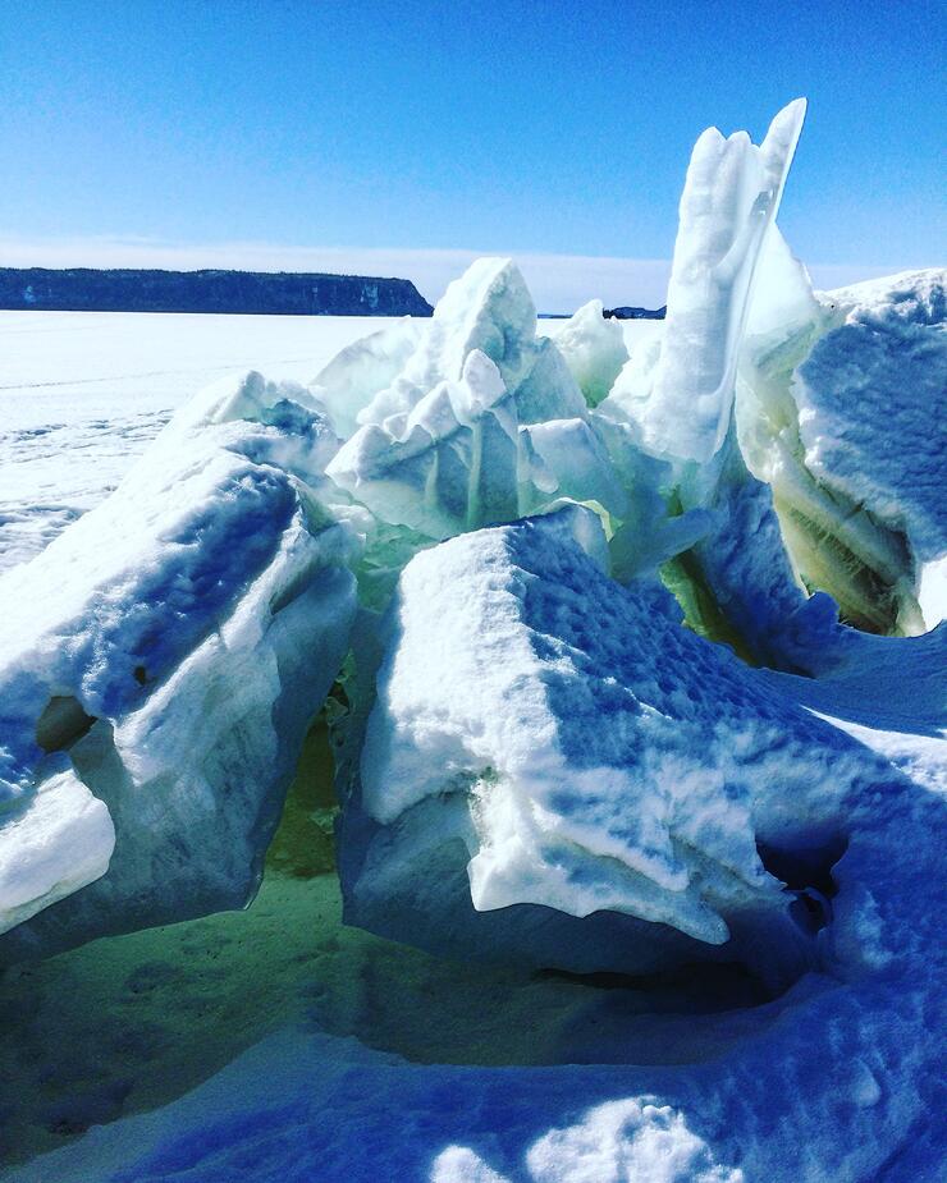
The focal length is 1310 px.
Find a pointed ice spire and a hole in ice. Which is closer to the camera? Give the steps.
Pointed ice spire: at (714, 283), depth ≈ 448.6 cm
Hole in ice: at (806, 879), depth ≈ 332.2 cm
Depths: 332.2 < 448.6
Closer to the camera: hole in ice
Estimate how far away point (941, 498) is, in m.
5.43
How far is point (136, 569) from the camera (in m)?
3.17
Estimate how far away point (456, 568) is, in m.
3.31
